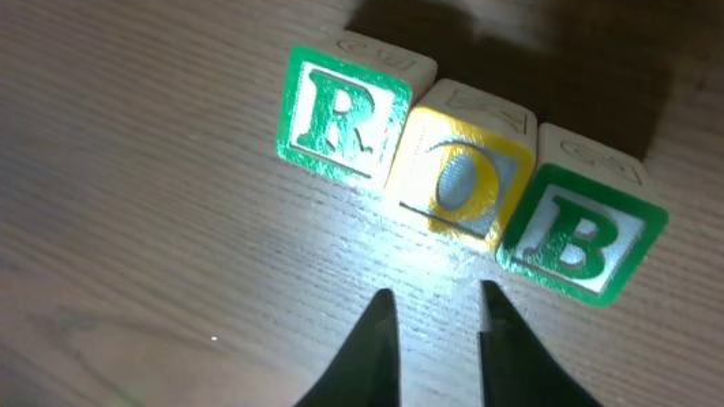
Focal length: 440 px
Someone named the side of the yellow-faced wooden cube near (464, 162) that the green block near (355, 82) is on and got it right. Which side did they name, left or right?
left
For a viewer looking at a mirror reflection of this photo, which item sits on the right-hand side, the green block near (355, 82) or the yellow-faced wooden cube near (464, 162)?
the green block
